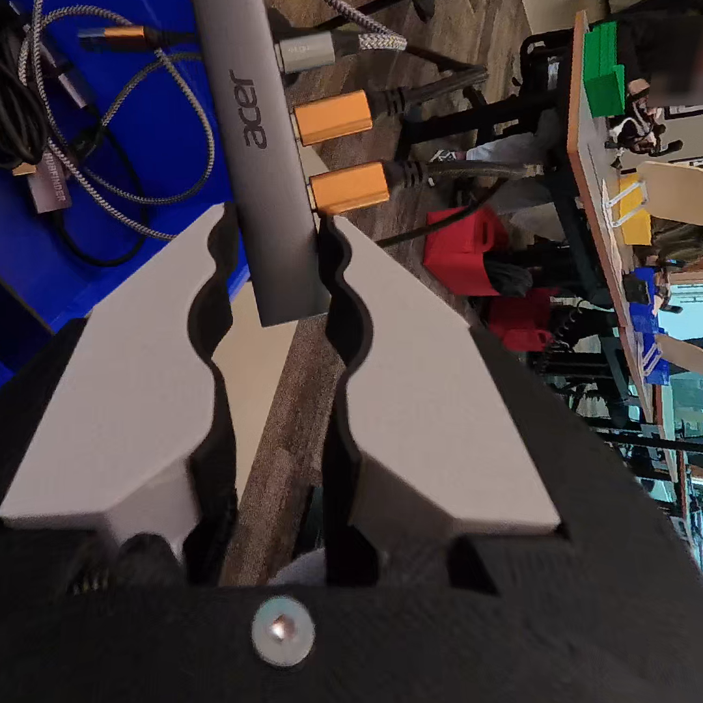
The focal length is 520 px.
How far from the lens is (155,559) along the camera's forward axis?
0.060 m

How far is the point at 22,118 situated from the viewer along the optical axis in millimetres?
209

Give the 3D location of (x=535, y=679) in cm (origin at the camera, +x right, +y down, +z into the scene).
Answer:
(1.6, 2.8, 5.4)

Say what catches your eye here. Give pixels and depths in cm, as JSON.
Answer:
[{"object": "grey hub", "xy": [243, 79], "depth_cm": 13.0}]

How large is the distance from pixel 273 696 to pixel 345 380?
4.3 centimetres

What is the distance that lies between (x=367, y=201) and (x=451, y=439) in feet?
0.277

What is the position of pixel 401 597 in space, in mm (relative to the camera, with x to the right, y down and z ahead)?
(4, 24, 58)

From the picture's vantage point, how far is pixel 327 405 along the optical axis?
1796 millimetres

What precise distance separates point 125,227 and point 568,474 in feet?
0.926

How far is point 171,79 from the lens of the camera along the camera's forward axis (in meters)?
0.236

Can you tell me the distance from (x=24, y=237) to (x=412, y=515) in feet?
0.826

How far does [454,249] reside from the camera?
2.373m

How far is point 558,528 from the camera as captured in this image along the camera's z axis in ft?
0.232

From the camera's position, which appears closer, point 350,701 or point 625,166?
point 350,701

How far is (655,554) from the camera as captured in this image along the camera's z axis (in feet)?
0.229

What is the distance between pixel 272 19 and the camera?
1420mm

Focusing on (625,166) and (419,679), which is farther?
(625,166)
